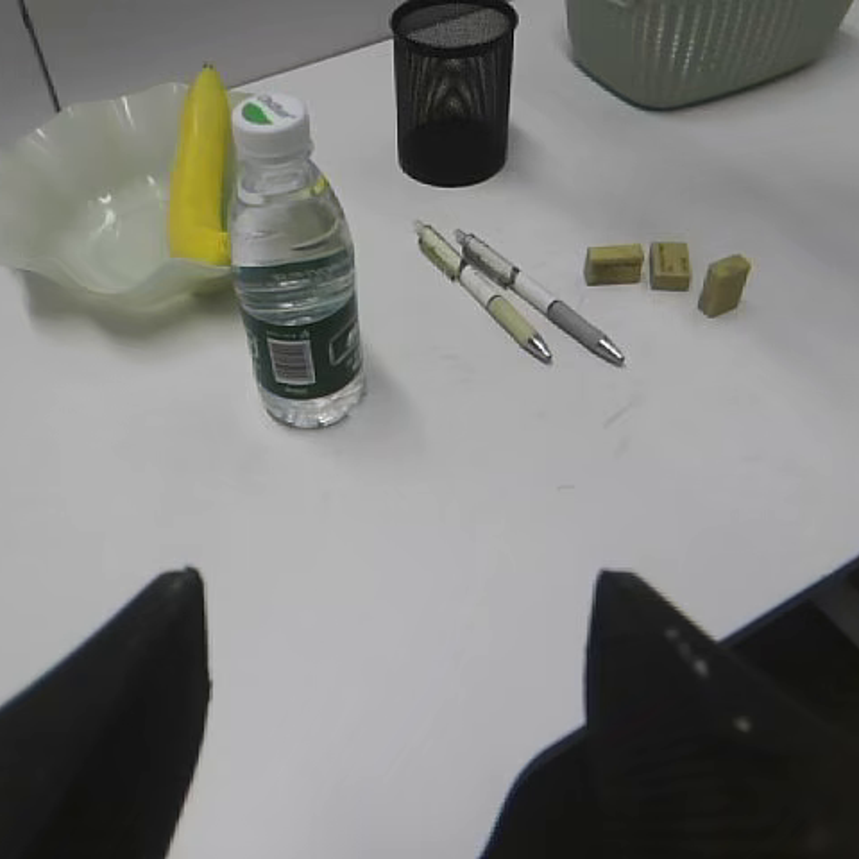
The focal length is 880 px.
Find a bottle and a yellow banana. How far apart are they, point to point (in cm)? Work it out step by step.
Bottle: at (292, 249), depth ≈ 38.8 cm
Yellow banana: at (197, 237), depth ≈ 52.2 cm
Gap across the image ≈ 7.5 cm
Depth gap = 52.2 - 38.8 = 13.4 cm
Total distance = √(gap across the image² + depth gap²) = √(7.5² + 13.4²) = 15.4 cm
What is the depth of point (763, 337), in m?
0.497
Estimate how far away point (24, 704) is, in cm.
8.4
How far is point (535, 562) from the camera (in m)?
0.406
